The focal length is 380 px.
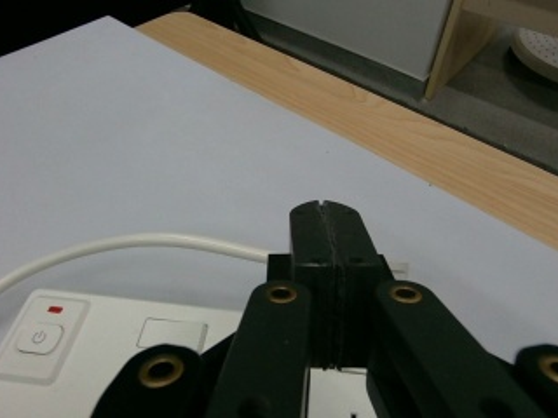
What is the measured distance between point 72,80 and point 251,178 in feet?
0.71

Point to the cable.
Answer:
[93,249]

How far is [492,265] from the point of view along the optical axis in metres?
0.22

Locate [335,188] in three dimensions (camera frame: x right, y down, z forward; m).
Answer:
(0.039, -0.014, 0.262)

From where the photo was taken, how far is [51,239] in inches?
9.40

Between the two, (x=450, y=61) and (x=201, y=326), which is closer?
(x=201, y=326)

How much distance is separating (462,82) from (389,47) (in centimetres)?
34.7

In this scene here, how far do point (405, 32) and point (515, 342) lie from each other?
1317 mm

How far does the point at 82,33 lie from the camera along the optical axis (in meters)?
0.41

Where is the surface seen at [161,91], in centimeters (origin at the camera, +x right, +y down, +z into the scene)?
(-10.6, -10.6, 34.2)

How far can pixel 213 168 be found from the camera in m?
0.28

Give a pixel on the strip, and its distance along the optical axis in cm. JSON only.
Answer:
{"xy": [93, 347], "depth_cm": 16.9}

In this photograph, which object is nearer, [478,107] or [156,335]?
[156,335]

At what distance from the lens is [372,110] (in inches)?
13.91

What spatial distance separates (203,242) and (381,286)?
0.411 feet

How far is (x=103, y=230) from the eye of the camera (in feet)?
0.80

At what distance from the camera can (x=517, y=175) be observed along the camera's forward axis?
0.979 ft

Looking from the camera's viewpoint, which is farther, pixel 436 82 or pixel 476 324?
pixel 436 82

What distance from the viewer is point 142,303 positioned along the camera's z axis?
183 millimetres
